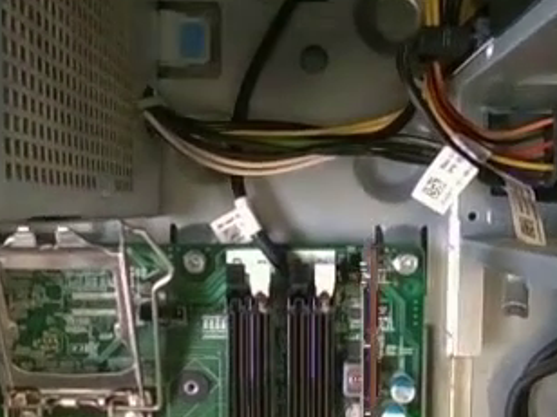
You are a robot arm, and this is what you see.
> What is the depth value of the spot at x=40, y=174? (in metres)
0.139
> Depth estimate for the spot at x=62, y=287, please. (in metres)
0.246
> How far back from the lens is the spot at x=64, y=248? (in metres)
0.220
